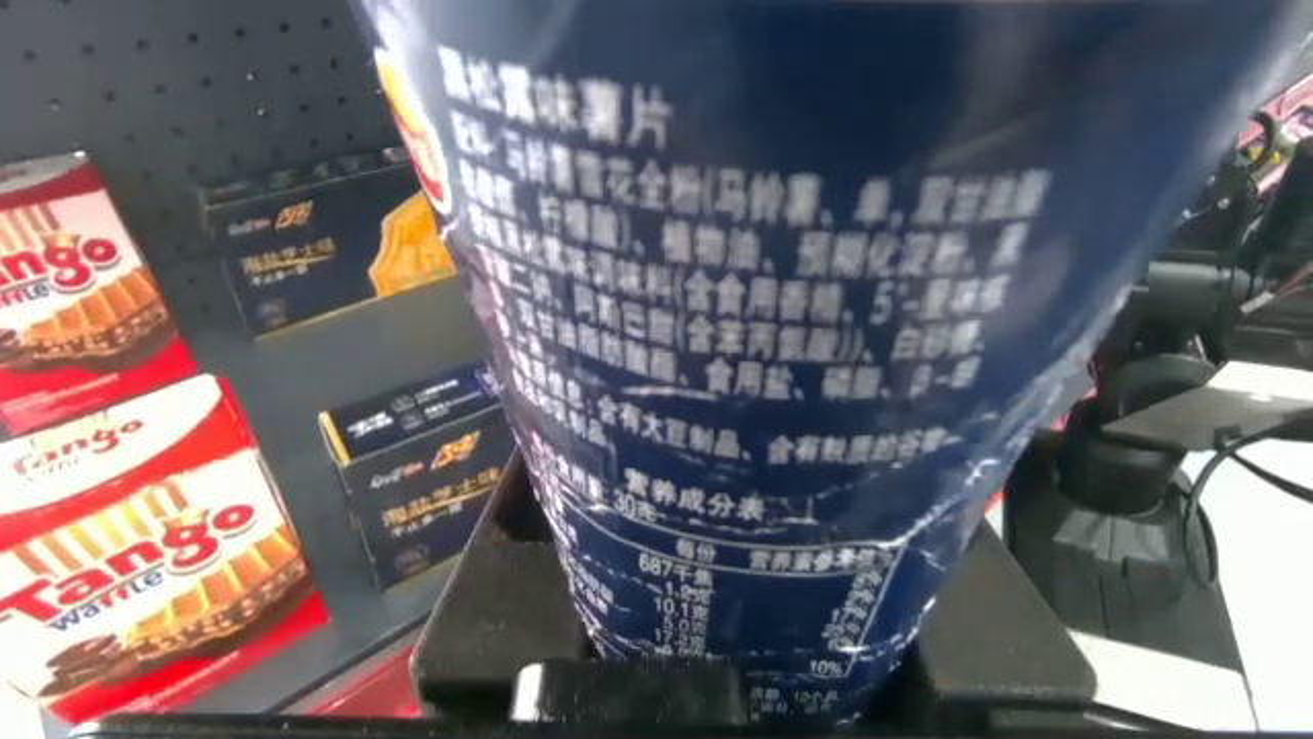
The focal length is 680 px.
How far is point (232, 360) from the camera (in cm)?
39.5
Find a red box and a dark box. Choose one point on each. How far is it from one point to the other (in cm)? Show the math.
Red box: pixel (156, 592), depth ~ 23.4 cm
Dark box: pixel (321, 228), depth ~ 39.7 cm
Gap across the image ~ 16.3 cm
Depth gap = 39.7 - 23.4 = 16.3 cm
Straight-line distance = sqrt(gap across the image**2 + depth gap**2) = sqrt(16.3**2 + 16.3**2) = 23.1 cm
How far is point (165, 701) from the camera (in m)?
0.26
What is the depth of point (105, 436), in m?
0.21
